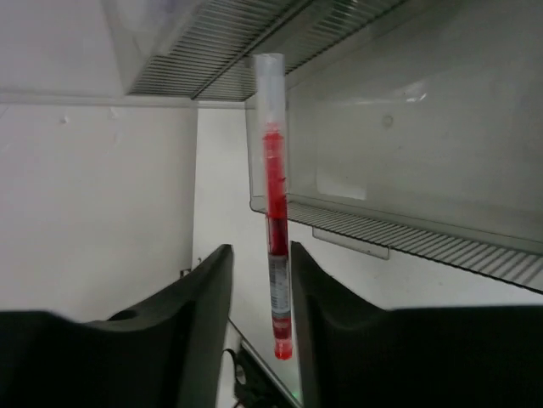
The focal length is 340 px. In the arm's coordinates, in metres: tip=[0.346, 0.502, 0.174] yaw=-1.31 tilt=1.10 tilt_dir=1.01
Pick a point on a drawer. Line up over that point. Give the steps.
Drawer: at (407, 170)
Going straight down, the gripper lands at: (431, 212)
Gap right in the picture ≈ -0.018 m
Gap up in the picture ≈ 0.029 m
Picture right, in the arm's axes = (cos(yaw), sin(yaw)) = (cos(-1.31), sin(-1.31)) = (0.258, -0.966)
Picture up, in the arm's axes = (-sin(yaw), cos(yaw)) = (0.966, 0.258)
Move = gap right · picture right + gap up · picture up = -0.018 · (0.258, -0.966) + 0.029 · (0.966, 0.258) = (0.023, 0.025) m
Goal = tip + move = (0.346, 0.502) + (0.023, 0.025) = (0.369, 0.527) m
Length of the move = √(0.023² + 0.025²) = 0.034 m
Lined up to begin with (within 0.02 m)? 0.034 ≥ 0.02, so no
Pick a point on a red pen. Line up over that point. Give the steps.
Red pen: at (273, 170)
Going straight down, the gripper lands at: (431, 212)
Gap right in the picture ≈ 0.005 m (measured in the arm's xy plane; from this camera angle, the point appears left of the landing spot)
Gap up in the picture ≈ 0.035 m
Picture right, in the arm's axes = (cos(yaw), sin(yaw)) = (cos(-1.31), sin(-1.31)) = (0.258, -0.966)
Picture up, in the arm's axes = (-sin(yaw), cos(yaw)) = (0.966, 0.258)
Move = gap right · picture right + gap up · picture up = 0.005 · (0.258, -0.966) + 0.035 · (0.966, 0.258) = (0.035, 0.004) m
Goal = tip + move = (0.346, 0.502) + (0.035, 0.004) = (0.381, 0.506) m
Length of the move = √(0.035² + 0.004²) = 0.035 m
Lined up to begin with (within 0.02 m)? 0.035 ≥ 0.02, so no
